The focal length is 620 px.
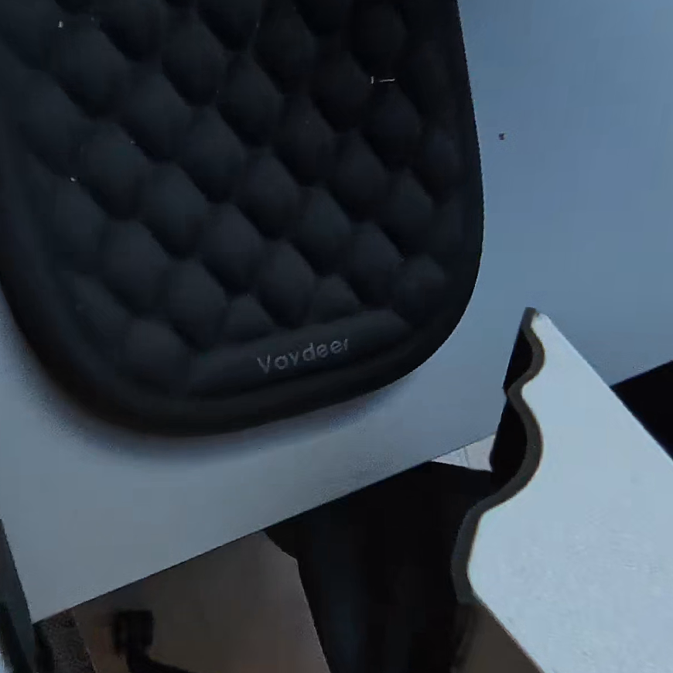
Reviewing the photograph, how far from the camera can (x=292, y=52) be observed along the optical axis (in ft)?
0.493

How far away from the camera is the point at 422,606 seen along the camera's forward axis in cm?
31.2

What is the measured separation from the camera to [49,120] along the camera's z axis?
0.127 meters

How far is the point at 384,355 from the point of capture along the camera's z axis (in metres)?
0.167

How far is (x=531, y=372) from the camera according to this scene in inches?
4.45

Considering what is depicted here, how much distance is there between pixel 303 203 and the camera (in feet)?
0.502

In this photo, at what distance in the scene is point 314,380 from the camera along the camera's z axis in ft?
0.522

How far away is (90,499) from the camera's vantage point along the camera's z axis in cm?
15.1

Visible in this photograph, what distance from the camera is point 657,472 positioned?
9.3cm
